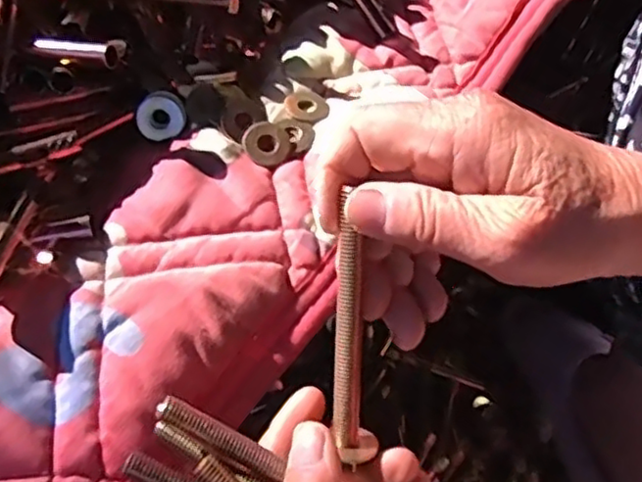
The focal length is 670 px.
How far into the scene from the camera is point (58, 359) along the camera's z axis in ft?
0.923

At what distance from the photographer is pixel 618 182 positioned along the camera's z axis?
0.694 feet

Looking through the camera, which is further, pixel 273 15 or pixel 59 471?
pixel 273 15

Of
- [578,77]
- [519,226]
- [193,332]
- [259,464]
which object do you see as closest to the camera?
[519,226]

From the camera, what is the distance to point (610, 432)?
558 mm

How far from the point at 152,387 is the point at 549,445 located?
16.89 inches

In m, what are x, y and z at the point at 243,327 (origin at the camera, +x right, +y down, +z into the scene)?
(-0.035, 0.040, 0.304)

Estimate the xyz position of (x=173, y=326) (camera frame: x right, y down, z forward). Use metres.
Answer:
(-0.064, 0.037, 0.291)

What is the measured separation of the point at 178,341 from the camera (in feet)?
0.950

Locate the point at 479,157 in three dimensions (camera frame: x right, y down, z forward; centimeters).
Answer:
(5.0, -2.6, 20.8)

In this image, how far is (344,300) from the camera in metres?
0.239

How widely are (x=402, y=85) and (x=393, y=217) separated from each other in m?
0.184

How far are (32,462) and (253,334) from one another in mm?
103

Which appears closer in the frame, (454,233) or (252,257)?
(454,233)

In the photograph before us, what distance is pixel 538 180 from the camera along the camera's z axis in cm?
20.4

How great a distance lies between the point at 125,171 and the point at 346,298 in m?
0.161

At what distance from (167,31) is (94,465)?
240 millimetres

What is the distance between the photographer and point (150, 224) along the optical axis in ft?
1.037

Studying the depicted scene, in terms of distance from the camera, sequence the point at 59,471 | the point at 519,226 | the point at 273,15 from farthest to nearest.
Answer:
the point at 273,15
the point at 59,471
the point at 519,226

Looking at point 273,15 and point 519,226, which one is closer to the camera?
point 519,226

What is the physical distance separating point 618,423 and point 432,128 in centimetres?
43.8

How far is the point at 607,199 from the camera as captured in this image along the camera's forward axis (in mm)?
208

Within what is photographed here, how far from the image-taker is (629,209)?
0.210 metres
